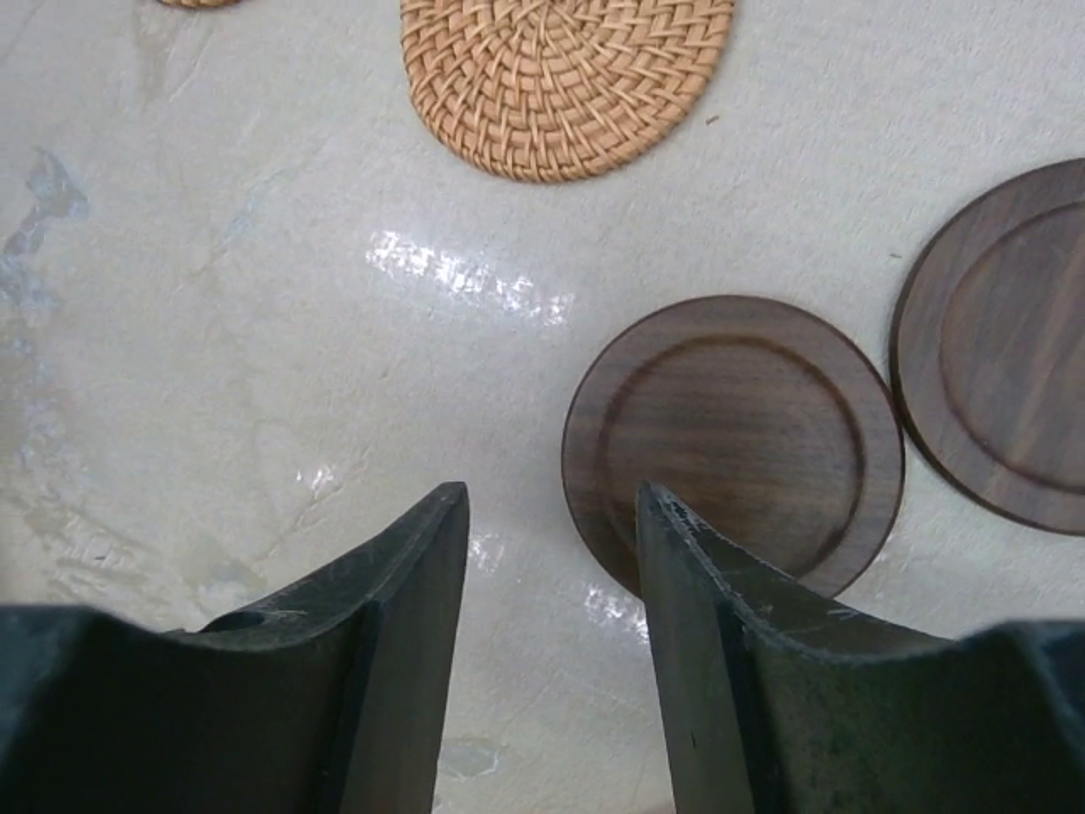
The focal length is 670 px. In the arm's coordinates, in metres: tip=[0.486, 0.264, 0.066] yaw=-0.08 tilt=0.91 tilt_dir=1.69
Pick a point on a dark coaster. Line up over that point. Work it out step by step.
Dark coaster: pixel (740, 402)
Spot straight below the gripper: (588, 482)
Offset right in the picture ≈ 0.041 m
Offset up in the picture ≈ 0.021 m
Picture right, in the arm's axes = (cos(yaw), sin(yaw)) = (cos(-0.08), sin(-0.08)) = (0.997, -0.080)
Picture up, in the arm's axes = (-sin(yaw), cos(yaw)) = (0.080, 0.997)
Move = offset right × picture right + offset up × picture up = 0.041 × (0.997, -0.080) + 0.021 × (0.080, 0.997) = (0.043, 0.018) m
New position = tip + move = (0.486, 0.264) + (0.043, 0.018) = (0.529, 0.282) m
Length of the move = √(0.043² + 0.018²) = 0.047 m
Already lined up (within 0.02 m)? 0.047 ≥ 0.02, so no
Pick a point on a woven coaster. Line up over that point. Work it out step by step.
Woven coaster: pixel (536, 89)
Spot straight below the gripper: (588, 482)
Offset right in the picture ≈ -0.013 m
Offset up in the picture ≈ 0.110 m
Picture right, in the arm's axes = (cos(yaw), sin(yaw)) = (cos(-0.08), sin(-0.08)) = (0.997, -0.080)
Picture up, in the arm's axes = (-sin(yaw), cos(yaw)) = (0.080, 0.997)
Move = offset right × picture right + offset up × picture up = -0.013 × (0.997, -0.080) + 0.110 × (0.080, 0.997) = (-0.004, 0.111) m
New position = tip + move = (0.486, 0.264) + (-0.004, 0.111) = (0.482, 0.375) m
Length of the move = √((-0.004)² + 0.111²) = 0.111 m
Already lined up (within 0.02 m)? 0.111 ≥ 0.02, so no
